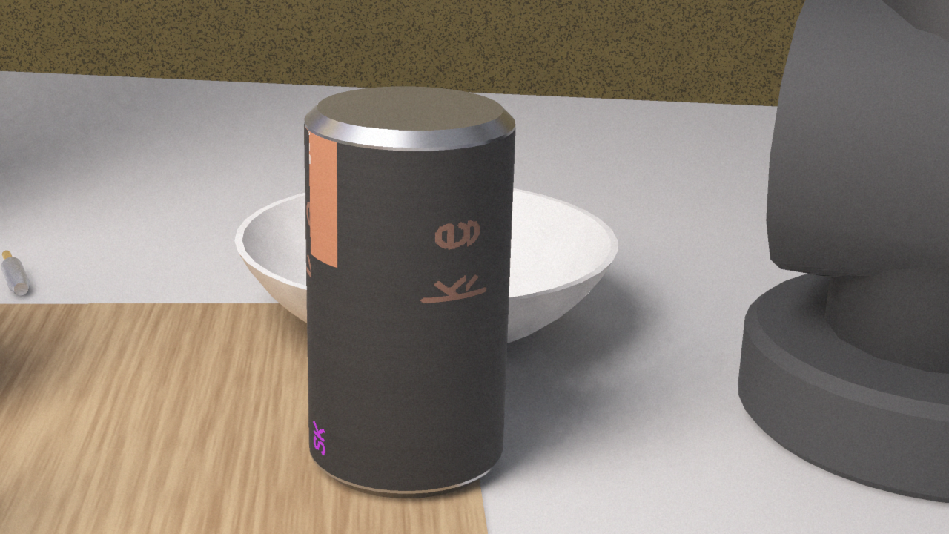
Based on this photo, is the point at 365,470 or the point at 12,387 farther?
the point at 12,387

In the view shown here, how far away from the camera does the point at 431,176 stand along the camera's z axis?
401 mm

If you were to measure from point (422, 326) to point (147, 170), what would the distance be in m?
0.41

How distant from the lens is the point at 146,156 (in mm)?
809

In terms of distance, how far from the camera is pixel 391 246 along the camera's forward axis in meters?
0.41

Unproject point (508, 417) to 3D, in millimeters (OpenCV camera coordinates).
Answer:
(13, 55, 500)

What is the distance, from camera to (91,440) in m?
0.47

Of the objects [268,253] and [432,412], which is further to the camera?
[268,253]

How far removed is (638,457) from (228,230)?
0.961ft

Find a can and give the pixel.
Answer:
[408,286]

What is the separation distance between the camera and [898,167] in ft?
1.43

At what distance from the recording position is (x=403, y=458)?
43.2 centimetres

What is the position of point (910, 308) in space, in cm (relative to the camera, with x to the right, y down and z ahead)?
(14.7, 1.4, 46.1)

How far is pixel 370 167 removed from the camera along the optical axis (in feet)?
1.31

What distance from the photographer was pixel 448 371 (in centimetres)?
42.5

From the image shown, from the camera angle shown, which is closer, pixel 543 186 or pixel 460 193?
pixel 460 193

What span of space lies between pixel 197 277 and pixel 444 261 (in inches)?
9.59

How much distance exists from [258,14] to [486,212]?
2757 millimetres
